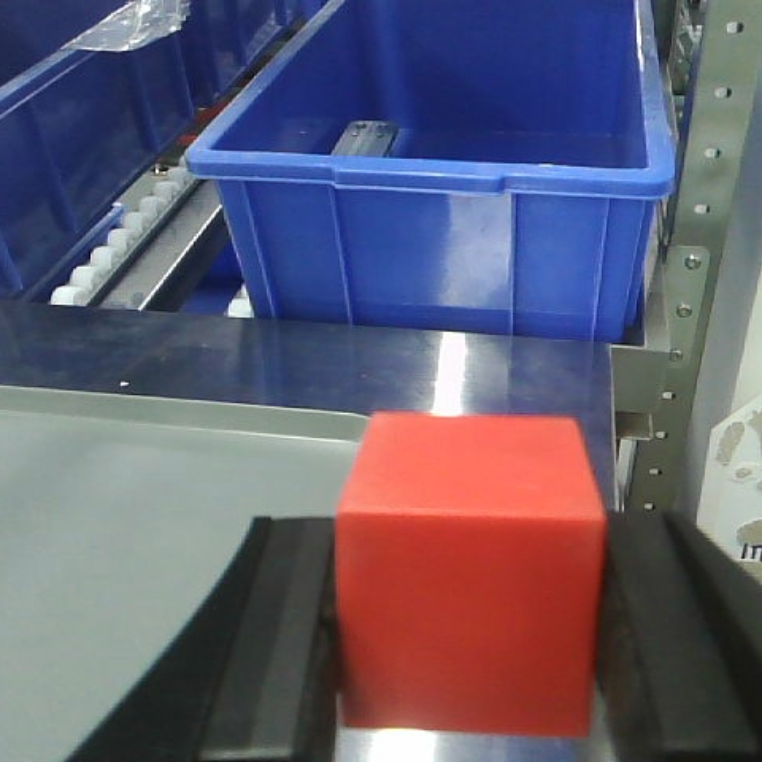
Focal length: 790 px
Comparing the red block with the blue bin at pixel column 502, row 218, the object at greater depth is the blue bin.
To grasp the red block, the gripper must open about 1.3 inches.
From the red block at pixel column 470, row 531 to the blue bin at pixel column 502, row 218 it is 18.8 inches.
